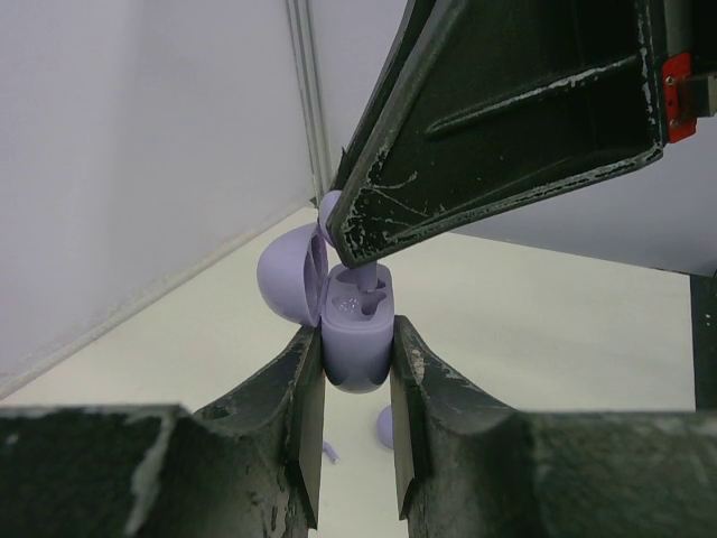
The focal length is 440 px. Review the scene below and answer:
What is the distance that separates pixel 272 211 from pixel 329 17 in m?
0.373

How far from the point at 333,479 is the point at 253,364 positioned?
191mm

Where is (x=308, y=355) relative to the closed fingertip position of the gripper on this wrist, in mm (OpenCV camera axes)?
(-11, 2, -43)

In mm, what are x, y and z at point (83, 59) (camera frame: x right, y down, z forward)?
(-342, -253, 525)

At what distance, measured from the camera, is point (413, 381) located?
90 millimetres

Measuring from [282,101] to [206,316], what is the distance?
1.464 ft

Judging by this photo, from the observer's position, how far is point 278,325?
0.602m

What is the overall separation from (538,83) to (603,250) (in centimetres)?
73.9

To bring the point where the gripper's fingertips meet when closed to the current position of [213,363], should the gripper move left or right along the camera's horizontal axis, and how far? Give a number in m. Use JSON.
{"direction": "left", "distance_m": 0.188}

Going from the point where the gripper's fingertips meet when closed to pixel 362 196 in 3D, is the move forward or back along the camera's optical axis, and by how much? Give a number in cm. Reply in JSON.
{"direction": "back", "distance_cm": 4.4}

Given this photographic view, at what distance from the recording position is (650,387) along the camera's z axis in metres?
0.460

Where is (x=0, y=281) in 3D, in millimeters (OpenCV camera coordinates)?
(-424, 16, 502)

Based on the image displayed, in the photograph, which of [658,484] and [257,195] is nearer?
[658,484]

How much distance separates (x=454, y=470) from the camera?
0.165 feet

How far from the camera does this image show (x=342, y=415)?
0.463 metres

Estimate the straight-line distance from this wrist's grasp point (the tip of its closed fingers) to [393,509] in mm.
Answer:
292

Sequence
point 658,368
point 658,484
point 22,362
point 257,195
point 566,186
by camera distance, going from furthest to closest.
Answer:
point 257,195 > point 22,362 > point 658,368 > point 566,186 > point 658,484

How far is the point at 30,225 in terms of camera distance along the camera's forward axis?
20.30 inches

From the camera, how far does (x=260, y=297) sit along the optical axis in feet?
2.178

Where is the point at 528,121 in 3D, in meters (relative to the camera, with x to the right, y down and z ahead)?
(0.039, -0.035, 0.104)

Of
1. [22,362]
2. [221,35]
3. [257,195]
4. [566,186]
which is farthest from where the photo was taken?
[257,195]

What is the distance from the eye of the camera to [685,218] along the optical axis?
65.6 centimetres

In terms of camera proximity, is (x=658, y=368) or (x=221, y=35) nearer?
(x=658, y=368)

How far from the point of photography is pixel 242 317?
62.4 centimetres

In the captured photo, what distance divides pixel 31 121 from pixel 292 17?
1.618ft

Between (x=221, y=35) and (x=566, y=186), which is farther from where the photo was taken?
(x=221, y=35)

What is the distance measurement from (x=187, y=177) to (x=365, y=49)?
388 millimetres
